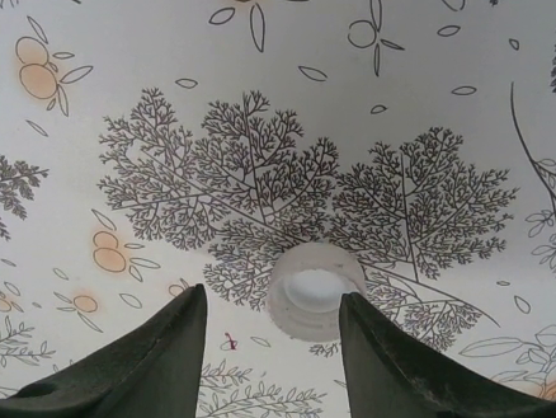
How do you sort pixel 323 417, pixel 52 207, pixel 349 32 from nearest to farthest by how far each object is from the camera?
pixel 349 32
pixel 52 207
pixel 323 417

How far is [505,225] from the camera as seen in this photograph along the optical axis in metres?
0.145

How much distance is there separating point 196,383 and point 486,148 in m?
0.099

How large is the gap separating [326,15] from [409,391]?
8.8 cm

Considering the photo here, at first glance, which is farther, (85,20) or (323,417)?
(323,417)

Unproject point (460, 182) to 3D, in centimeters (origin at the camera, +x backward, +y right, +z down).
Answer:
(-13.9, 5.1, -0.7)

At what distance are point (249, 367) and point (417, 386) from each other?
0.119 meters

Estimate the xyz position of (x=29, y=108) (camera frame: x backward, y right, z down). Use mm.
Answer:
(-141, -70, -28)

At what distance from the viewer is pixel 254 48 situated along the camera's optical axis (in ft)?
0.416

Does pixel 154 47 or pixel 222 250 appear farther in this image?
pixel 222 250

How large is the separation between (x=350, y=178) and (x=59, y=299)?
11.3 cm

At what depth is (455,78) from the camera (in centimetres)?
12.5

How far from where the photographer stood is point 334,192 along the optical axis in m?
0.145

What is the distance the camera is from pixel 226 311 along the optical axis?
0.565 ft

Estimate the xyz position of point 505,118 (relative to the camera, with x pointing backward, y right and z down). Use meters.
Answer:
(-0.129, 0.059, -0.023)

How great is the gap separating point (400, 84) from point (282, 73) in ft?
0.098

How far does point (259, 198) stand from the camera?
0.487 ft

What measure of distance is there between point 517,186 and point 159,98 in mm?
101

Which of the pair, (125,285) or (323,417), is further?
(323,417)

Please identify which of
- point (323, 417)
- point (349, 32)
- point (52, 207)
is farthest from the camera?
point (323, 417)

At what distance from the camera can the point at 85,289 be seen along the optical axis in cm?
17.4

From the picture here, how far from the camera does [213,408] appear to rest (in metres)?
0.200

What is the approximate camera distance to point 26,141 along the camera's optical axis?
14.6cm
